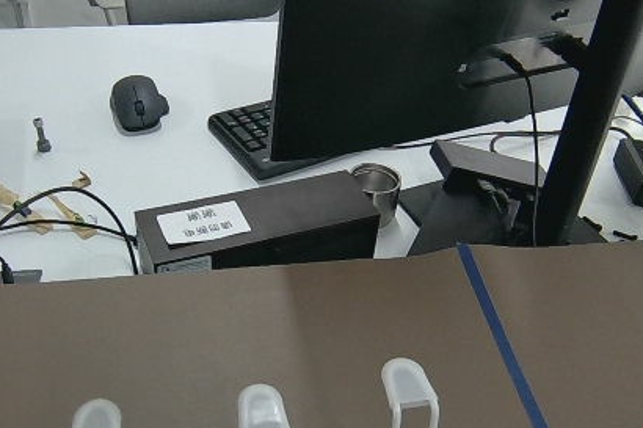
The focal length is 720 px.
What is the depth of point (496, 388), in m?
0.510
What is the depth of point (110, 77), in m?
1.024
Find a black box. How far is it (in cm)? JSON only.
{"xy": [320, 217], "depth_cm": 70.3}
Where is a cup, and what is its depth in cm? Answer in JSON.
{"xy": [378, 181], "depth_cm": 78.8}
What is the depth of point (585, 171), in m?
0.669
